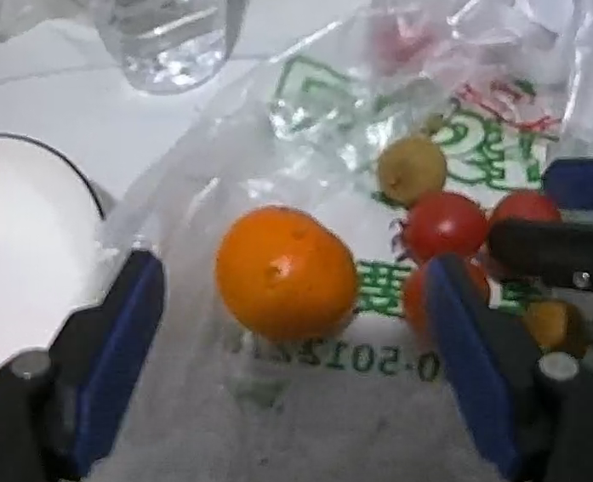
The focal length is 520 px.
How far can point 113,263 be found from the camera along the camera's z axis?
132mm

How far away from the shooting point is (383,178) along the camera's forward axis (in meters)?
0.192

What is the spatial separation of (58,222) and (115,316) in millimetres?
118

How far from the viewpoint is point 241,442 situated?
6.18 inches

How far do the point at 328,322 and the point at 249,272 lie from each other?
2.8cm

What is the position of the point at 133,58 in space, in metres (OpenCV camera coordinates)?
(-0.081, -0.088, 0.236)

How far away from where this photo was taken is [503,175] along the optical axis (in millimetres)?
205

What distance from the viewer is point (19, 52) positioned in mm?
297

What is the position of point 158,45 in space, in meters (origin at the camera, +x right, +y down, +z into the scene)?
(-0.067, -0.092, 0.231)

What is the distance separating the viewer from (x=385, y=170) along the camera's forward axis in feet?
0.625

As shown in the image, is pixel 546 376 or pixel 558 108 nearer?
pixel 546 376

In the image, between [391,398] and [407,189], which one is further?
[407,189]

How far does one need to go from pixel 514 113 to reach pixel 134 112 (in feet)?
0.599

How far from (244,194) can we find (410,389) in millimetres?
87

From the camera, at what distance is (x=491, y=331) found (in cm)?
8.7

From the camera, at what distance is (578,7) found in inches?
7.14

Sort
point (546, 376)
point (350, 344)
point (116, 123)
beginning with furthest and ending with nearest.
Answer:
point (116, 123)
point (350, 344)
point (546, 376)

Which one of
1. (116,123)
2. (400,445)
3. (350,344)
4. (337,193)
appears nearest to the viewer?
(400,445)

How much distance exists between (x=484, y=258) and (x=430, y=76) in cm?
7.2

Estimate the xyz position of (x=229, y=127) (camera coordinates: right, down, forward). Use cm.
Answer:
(-2.4, -4.1, 18.4)

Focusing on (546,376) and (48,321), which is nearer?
(546,376)

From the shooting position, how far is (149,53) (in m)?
0.234

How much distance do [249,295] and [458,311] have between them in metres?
0.070
